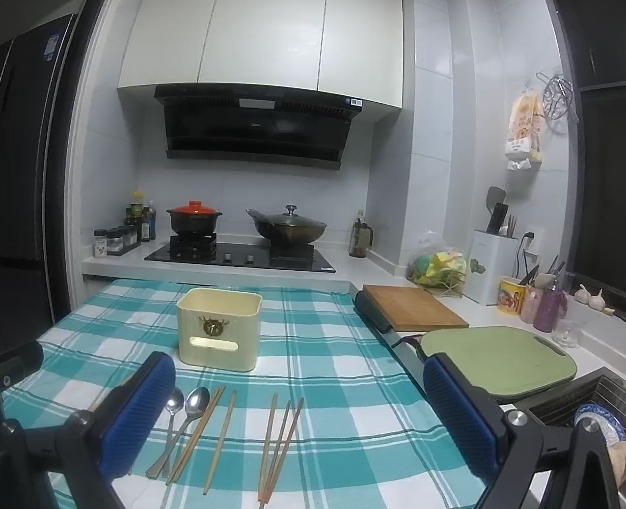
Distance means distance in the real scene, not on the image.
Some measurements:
The spot at x=313, y=254 and the spot at x=182, y=242 sit about 555 mm from each other.
The camera's distance to the spot at x=329, y=153 comes out to 1428 mm.
distance from the spot at x=299, y=110 to the spot at x=431, y=38 is roughly 705 mm
In the comparison between the spot at x=299, y=110 and the spot at x=376, y=369, the closer to the camera is the spot at x=376, y=369.
Along the camera's viewing axis, the spot at x=431, y=38 is 1004 mm out.
The spot at x=503, y=131 is at a depth of 961 mm.
The spot at x=313, y=254 lies at roughly 1275 mm from the camera.
